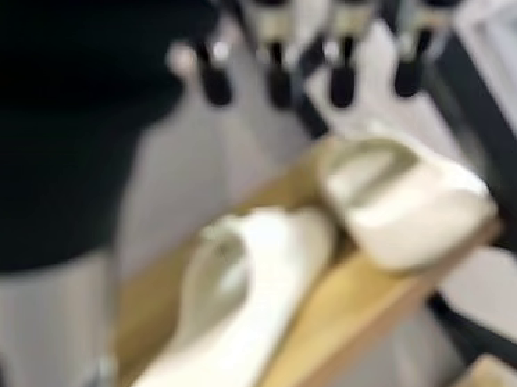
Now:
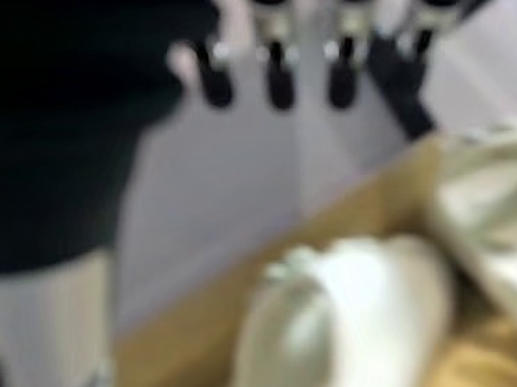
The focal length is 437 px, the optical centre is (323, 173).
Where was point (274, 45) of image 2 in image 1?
on the gripper
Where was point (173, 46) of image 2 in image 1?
on the gripper
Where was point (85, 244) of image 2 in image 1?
on the gripper
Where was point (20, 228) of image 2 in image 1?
on the gripper
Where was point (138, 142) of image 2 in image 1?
on the gripper
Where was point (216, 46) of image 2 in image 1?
on the gripper
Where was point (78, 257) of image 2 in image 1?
on the gripper
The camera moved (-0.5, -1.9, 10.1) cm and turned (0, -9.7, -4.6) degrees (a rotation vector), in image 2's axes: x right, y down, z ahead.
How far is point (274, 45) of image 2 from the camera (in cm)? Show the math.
In image 1: it moves with the camera, so can't triangulate
Depth ≈ 15.1 cm
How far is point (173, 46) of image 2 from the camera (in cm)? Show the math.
In image 1: it moves with the camera, so can't triangulate
Depth ≈ 6.1 cm
